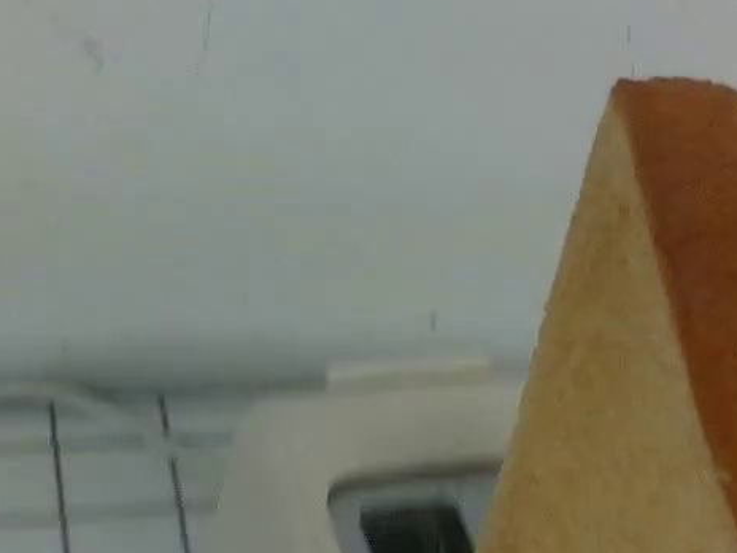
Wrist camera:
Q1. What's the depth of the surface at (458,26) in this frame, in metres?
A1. I'd say 0.532 metres.

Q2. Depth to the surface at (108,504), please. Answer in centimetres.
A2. It's 59.2 centimetres away.

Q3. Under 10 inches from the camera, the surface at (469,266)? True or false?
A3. False.

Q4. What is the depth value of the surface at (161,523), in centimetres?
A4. The surface at (161,523) sits about 59.0 centimetres away.

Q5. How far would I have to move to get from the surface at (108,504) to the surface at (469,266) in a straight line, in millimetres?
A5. Best guess: 184 millimetres.

